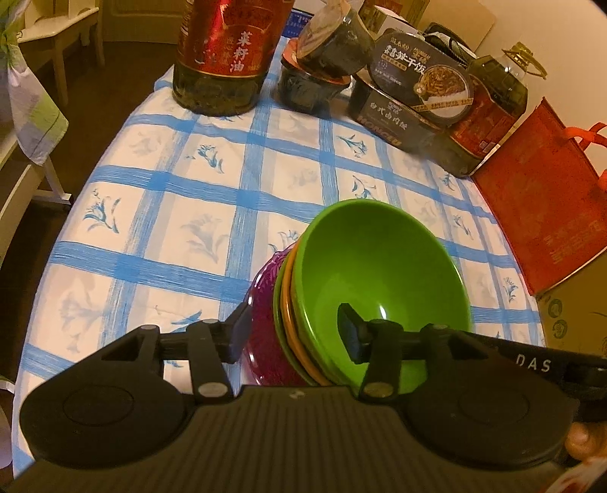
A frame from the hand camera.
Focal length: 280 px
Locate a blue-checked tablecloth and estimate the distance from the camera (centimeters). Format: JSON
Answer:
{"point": [182, 212], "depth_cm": 30}
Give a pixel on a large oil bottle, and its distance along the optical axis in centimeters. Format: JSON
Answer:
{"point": [228, 57], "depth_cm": 33}
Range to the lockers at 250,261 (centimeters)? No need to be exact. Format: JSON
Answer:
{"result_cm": null}
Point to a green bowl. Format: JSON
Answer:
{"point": [383, 277]}
